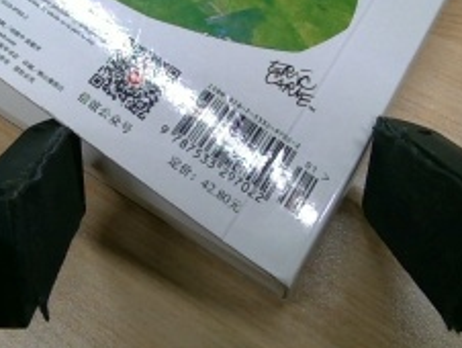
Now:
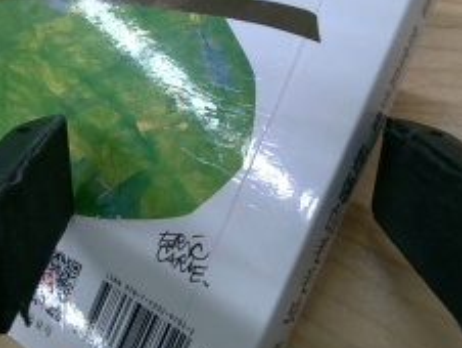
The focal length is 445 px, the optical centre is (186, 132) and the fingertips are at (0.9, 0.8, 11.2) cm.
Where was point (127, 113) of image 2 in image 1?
out of view
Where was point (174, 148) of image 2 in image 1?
[290, 0]
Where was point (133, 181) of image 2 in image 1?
[248, 13]
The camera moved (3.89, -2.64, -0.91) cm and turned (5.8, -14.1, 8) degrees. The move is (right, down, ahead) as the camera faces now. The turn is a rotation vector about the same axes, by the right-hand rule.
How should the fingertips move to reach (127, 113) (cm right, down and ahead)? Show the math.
In image 1: out of view, so can't triangulate
Depth ≈ 9.2 cm
Right of the camera = (x - centre x) * depth / focal length = (127 - 186) * 9.2 / 445 = -1.2 cm
Down from the camera = (y - centre y) * depth / focal length = (113 - 132) * 9.2 / 445 = -0.4 cm
From the fingertips = (right, down, depth) - fingertips = (-1.2, -0.4, 9.2) - (0.9, 0.8, 11.2) = (-2.1, -1.2, -2.0) cm
Between the fingers? maybe
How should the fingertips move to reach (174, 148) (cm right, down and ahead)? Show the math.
In image 1: (290, 0)
Lens distortion: small
Corrected for the turn = (290, 0) rotated by (-5.8, 14.1, -8) degrees = (392, 17)
Disparity in x = 392 - 174 = 218 px
Pixels from centre = 392 - 186 = 206 px
Depth = (focal length * move right - pixels from centre * move ahead) / disparity = (445 * 3.89 - 206 * (-0.91)) / 218 = (1731.05 - (-187.46)) / 218 = 1918.51 / 218 = 8.8 cm
Right of the camera = (x - centre x) * depth / focal length = (174 - 186) * 8.8 / 445 = -0.2 cm
Down from the camera = (y - centre y) * depth / focal length = (148 - 132) * 8.8 / 445 = 0.3 cm
From the fingertips = (right, down, depth) - fingertips = (-0.2, 0.3, 8.8) - (0.9, 0.8, 11.2) = (-1.1, -0.5, -2.4) cm
Between the fingers? maybe
